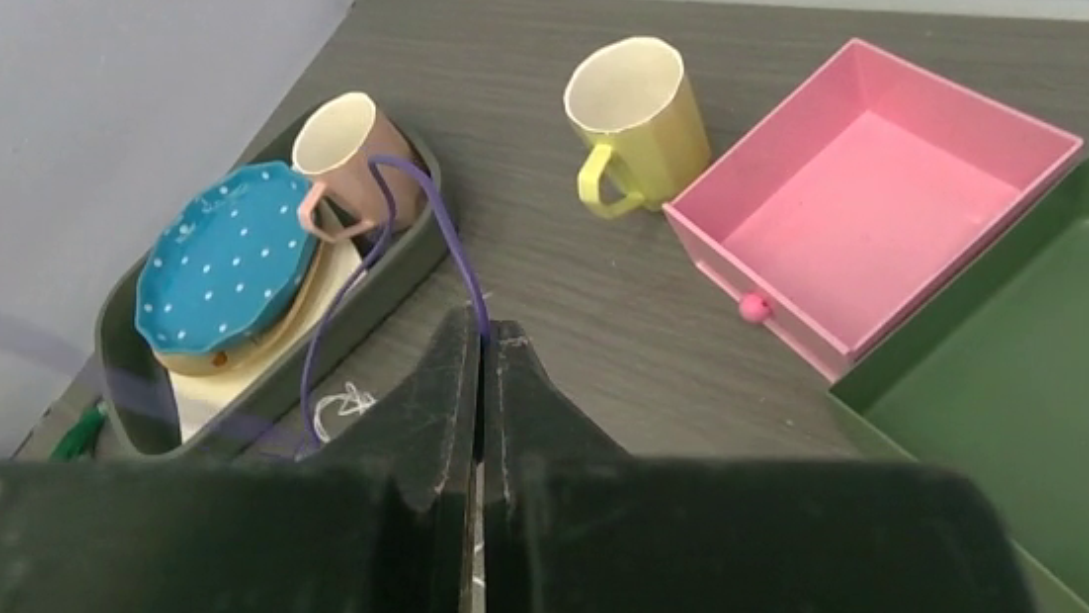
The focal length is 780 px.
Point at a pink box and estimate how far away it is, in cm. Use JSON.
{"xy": [882, 173], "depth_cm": 50.9}
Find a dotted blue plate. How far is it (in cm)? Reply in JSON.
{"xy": [224, 271], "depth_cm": 68.5}
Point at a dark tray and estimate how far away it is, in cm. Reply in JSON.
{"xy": [135, 380], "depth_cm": 70.5}
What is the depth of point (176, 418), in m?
0.682
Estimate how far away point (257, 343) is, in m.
0.633
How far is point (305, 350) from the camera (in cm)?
60.7
